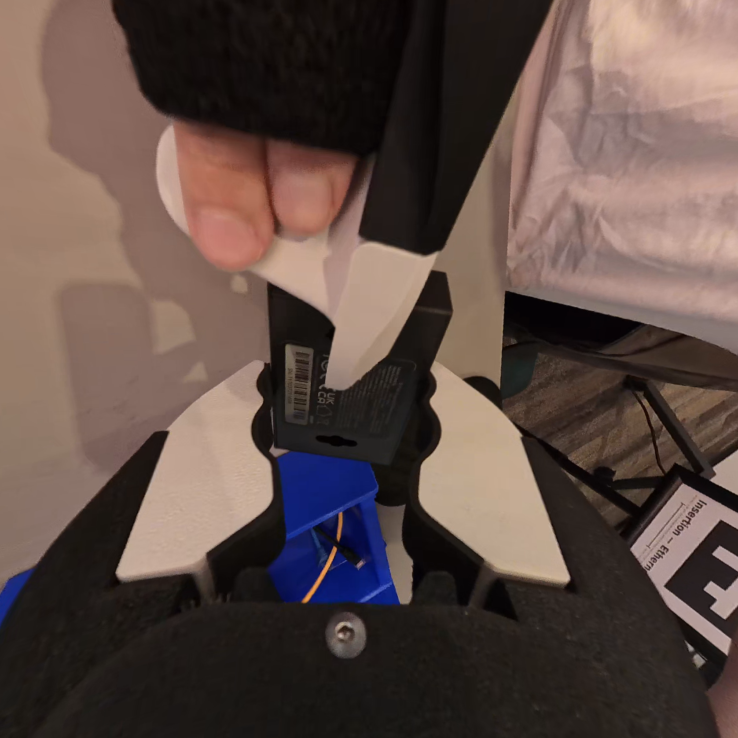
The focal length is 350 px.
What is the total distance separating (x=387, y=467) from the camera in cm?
37.0

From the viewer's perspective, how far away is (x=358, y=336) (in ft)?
0.28

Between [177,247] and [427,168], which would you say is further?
[177,247]

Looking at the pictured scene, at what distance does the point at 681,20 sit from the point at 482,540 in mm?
365

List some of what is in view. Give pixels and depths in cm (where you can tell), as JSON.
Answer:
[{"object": "black switch", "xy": [352, 403], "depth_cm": 12.8}, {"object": "blue bin", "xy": [325, 490], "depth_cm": 26.2}, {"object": "printed tag card", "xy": [704, 572], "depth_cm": 60.5}, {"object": "black cord", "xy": [342, 549]}]

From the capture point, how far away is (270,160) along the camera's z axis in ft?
0.22

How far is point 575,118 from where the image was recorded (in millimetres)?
316

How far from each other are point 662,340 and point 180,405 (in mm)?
643

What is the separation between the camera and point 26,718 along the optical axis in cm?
4.0

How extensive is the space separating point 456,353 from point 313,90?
1.130ft

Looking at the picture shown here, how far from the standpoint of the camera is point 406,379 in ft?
0.39

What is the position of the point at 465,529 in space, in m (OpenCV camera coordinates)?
(0.018, 0.031, 0.068)

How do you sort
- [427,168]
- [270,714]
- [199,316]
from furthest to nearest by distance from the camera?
[199,316], [427,168], [270,714]

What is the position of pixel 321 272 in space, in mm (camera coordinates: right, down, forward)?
(-11, -22, 81)

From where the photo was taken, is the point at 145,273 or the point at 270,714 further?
the point at 145,273

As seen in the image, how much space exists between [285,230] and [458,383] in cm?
7.0

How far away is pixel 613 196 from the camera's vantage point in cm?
32.6

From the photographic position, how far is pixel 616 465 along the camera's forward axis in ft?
8.00
